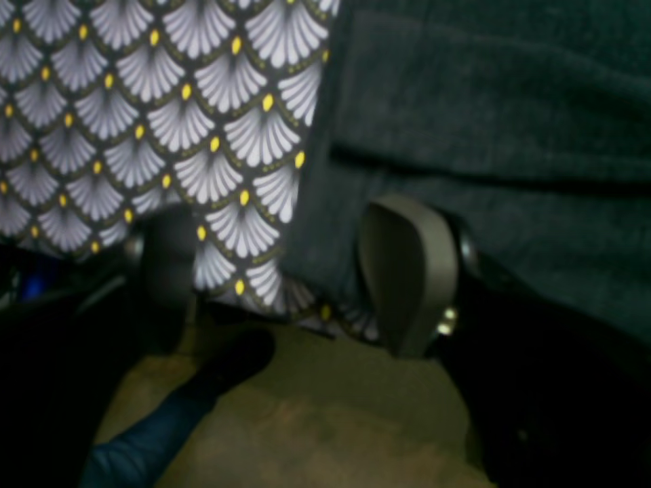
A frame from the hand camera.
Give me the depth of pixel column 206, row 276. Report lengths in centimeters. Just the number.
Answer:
16.5
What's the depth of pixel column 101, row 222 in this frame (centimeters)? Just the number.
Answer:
17.2
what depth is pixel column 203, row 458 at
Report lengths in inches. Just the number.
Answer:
39.0
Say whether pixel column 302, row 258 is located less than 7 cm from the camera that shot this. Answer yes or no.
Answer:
No.
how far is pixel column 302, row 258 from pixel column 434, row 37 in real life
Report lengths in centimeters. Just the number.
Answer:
9.3
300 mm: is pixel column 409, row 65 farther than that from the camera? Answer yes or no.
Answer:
No.
